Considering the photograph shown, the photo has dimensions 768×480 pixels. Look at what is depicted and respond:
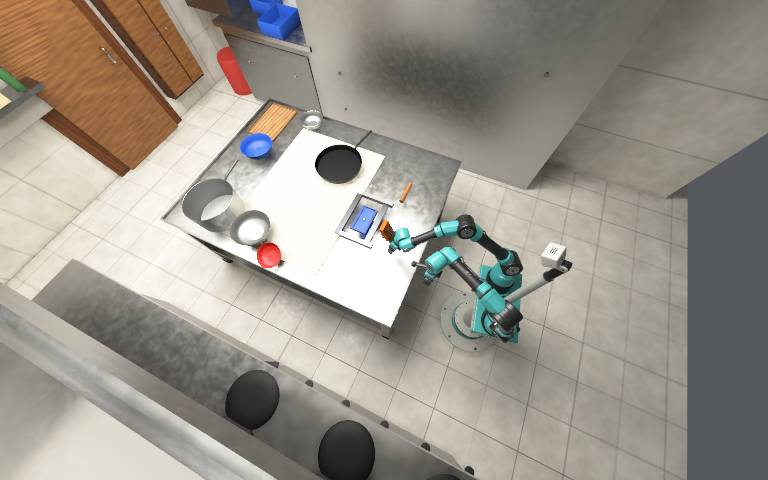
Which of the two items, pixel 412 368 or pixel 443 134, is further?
pixel 443 134

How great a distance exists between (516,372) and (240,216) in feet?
8.531

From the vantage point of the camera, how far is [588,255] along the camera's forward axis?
290.6 cm

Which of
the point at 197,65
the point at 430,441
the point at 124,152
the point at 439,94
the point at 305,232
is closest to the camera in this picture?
the point at 305,232

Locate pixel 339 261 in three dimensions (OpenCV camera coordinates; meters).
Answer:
(-0.311, 0.150, 1.961)

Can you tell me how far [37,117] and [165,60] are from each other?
4.384 ft

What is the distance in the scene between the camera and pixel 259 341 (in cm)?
259.3

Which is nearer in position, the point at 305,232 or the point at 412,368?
the point at 305,232

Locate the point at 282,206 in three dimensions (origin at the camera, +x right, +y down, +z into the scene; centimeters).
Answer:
(-77.6, -25.6, 214.3)

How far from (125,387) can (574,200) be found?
3888 millimetres

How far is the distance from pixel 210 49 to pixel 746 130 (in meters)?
5.903

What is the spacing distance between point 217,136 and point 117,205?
1390 millimetres

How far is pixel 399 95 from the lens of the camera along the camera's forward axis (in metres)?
2.896

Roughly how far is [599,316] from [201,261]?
3.990 metres

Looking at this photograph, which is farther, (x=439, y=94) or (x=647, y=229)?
(x=647, y=229)

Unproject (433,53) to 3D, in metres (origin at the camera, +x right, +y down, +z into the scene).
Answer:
(0.423, -1.593, 2.394)

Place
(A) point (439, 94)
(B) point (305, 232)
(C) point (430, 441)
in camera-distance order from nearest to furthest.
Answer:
(B) point (305, 232)
(C) point (430, 441)
(A) point (439, 94)

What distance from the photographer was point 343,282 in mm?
1896

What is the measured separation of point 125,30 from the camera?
2849mm

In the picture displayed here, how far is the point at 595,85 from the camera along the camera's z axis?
209.1 cm

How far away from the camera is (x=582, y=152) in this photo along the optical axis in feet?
10.242

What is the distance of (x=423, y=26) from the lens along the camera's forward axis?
2.249m

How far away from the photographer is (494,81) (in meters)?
2.375
